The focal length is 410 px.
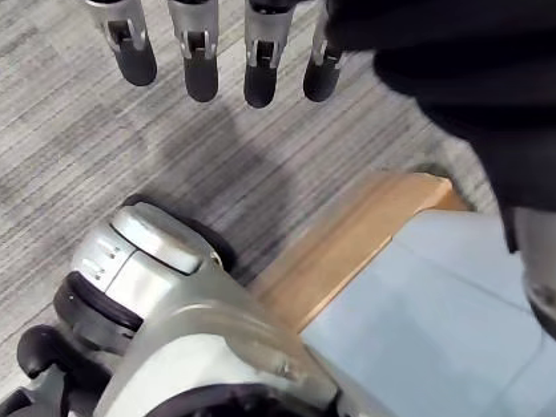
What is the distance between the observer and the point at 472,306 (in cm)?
35.7

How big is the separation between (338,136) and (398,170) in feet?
0.383

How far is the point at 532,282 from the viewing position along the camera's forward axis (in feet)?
0.293

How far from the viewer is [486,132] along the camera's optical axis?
0.066m

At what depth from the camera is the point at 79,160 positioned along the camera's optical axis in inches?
21.61

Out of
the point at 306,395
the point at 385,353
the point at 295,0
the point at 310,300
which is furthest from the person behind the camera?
the point at 310,300

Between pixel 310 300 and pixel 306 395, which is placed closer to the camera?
pixel 306 395

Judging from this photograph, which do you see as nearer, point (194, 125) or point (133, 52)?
point (133, 52)

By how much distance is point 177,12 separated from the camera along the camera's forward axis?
0.497 feet

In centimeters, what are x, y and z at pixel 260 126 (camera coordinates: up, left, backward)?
(11.9, 2.7, -59.8)

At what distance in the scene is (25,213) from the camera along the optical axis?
0.545 m

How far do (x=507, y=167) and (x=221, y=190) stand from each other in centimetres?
54.8

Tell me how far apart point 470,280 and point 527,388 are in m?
0.120

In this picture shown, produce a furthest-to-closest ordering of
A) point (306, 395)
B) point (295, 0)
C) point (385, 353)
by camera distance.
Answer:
point (385, 353) → point (306, 395) → point (295, 0)

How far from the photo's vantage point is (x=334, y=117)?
621 mm

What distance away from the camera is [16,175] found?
1.760 feet

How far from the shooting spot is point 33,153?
0.537 meters

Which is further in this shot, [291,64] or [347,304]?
[291,64]

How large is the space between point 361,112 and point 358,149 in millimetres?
56

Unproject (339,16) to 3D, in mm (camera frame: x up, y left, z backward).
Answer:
(31, -10, -68)

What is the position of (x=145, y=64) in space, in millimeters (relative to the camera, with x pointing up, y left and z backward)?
(60, 55, -166)

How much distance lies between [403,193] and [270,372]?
479 millimetres

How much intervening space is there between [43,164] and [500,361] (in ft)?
1.816
